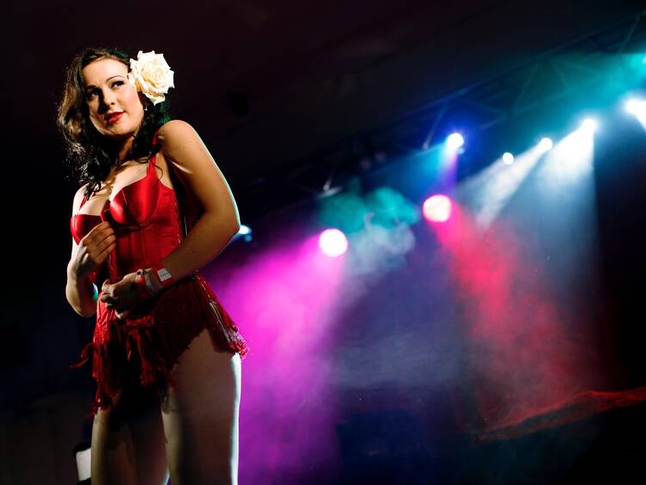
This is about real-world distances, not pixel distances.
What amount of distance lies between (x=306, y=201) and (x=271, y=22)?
2.53 m

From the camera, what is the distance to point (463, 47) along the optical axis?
16.8ft

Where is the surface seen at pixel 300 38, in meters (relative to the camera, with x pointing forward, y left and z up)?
(4.50, 0.19, 1.75)

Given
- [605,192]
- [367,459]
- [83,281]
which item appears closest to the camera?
[83,281]

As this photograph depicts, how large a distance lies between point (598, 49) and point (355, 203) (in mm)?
3222

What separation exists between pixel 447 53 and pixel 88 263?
4813 mm

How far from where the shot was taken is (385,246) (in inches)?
273

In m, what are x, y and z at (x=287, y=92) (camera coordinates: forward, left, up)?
(5.34, 0.36, 1.52)

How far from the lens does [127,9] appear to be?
3.68 meters

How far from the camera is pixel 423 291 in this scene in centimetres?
671

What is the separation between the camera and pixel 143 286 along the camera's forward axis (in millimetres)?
1030

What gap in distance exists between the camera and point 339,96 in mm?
5555

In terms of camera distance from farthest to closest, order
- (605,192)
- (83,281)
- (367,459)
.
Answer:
(605,192), (367,459), (83,281)

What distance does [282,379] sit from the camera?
21.6 ft

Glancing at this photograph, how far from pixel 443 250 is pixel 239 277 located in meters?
2.78

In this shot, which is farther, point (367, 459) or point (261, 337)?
point (261, 337)

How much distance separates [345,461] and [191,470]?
4526mm

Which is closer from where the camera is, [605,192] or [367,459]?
[367,459]

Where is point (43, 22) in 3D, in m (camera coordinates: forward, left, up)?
(3.61, 1.92, 1.51)

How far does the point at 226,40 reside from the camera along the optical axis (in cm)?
427

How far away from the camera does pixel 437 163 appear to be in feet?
21.9

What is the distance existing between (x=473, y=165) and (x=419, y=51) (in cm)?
189

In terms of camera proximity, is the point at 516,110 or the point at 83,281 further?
the point at 516,110
